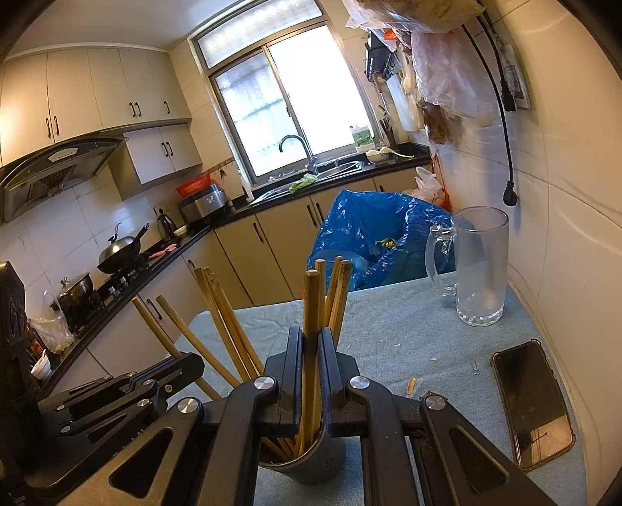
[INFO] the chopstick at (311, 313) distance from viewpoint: 11 cm
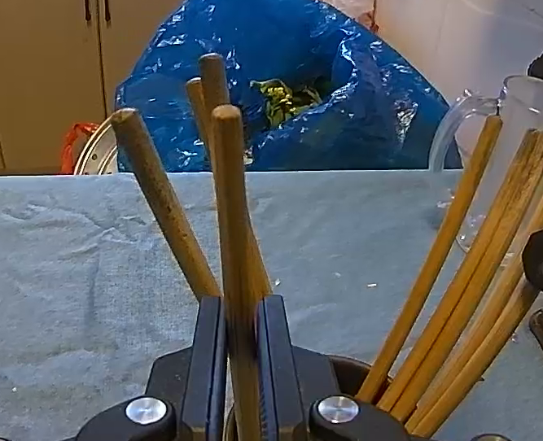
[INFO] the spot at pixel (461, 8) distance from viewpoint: 79 cm
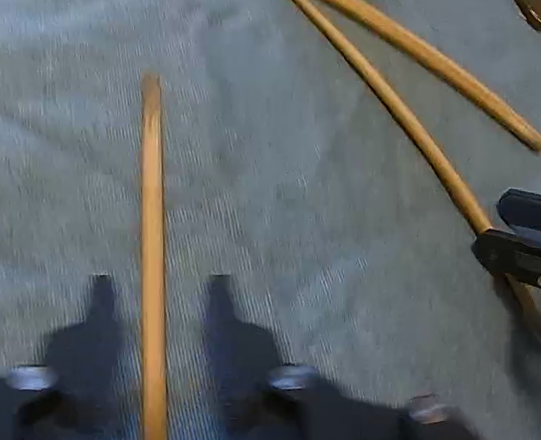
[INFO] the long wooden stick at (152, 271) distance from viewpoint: 15 cm
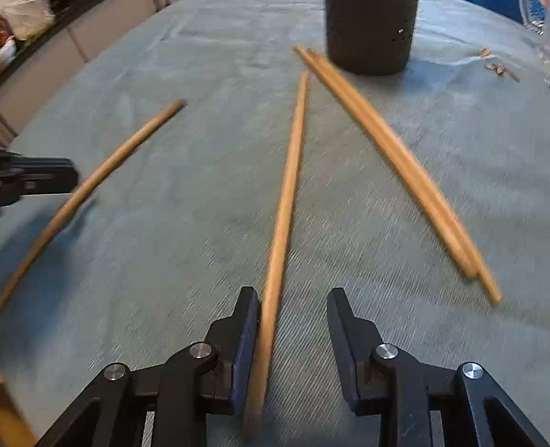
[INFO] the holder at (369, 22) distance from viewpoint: 16 cm
